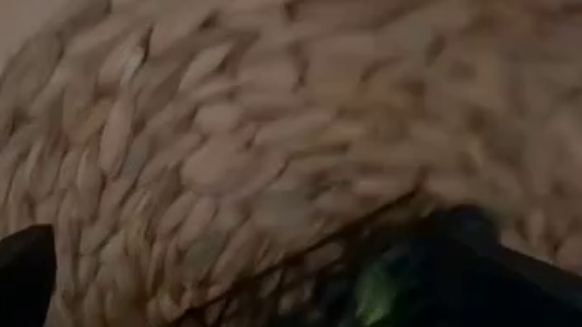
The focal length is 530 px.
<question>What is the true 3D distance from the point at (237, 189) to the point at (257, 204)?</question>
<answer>Around 1.1 cm.</answer>
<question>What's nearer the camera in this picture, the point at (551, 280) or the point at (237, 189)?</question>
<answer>The point at (551, 280).</answer>
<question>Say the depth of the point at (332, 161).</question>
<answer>Around 23.2 cm.</answer>
